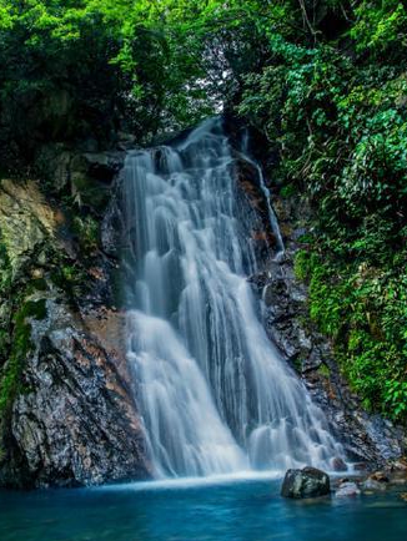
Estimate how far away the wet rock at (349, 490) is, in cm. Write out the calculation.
Edge pixels: (334, 492), (360, 490)
Real span ≈ 34.6 cm
Span in the image = sqrt((360 - 334)^2 + (492 - 490)^2) = 26 px
Focal length ≈ 520 px
Distance = focal length * real span / span in the image = 520 * 34.6 / 26 = 692.0 cm
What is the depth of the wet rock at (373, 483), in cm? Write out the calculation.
Edge pixels: (360, 484), (385, 485)
Real span ≈ 34.7 cm
Span in the image = sqrt((385 - 360)^2 + (485 - 484)^2) = 25 px
Distance = focal length * real span / span in the image = 520 * 34.7 / 25 = 721.8 cm
